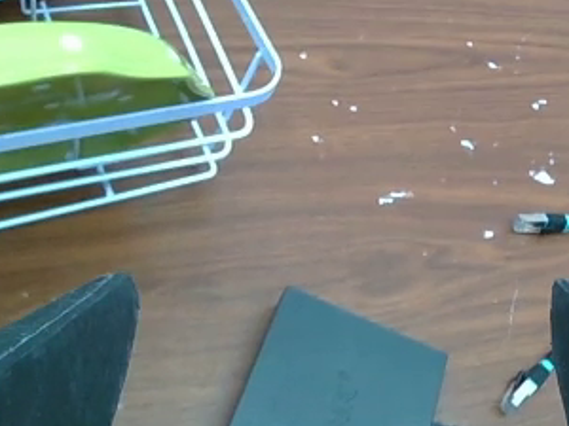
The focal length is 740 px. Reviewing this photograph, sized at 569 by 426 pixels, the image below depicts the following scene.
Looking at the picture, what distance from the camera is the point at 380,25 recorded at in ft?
1.90

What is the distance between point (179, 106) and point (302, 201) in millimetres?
150

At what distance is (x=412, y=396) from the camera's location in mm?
396

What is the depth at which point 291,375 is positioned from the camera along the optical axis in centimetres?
38.6

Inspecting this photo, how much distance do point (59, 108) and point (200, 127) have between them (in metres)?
0.18

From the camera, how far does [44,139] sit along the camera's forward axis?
324mm

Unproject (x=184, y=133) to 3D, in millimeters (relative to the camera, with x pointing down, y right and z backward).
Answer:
(-51, -62, -480)

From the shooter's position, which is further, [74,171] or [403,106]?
[403,106]

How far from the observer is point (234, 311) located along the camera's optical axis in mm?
425

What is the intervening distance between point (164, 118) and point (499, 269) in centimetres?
25.4

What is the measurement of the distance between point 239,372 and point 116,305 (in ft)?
0.90

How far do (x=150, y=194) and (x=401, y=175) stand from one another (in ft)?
0.55

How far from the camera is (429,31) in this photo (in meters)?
0.59

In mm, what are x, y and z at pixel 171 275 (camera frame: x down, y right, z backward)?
(34, -62, -428)

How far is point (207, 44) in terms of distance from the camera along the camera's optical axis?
523 millimetres

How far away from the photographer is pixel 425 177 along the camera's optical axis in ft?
1.66

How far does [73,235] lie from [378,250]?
180mm

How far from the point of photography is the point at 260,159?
48.3cm

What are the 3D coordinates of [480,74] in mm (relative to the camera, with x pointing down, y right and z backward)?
(-112, 158, -577)
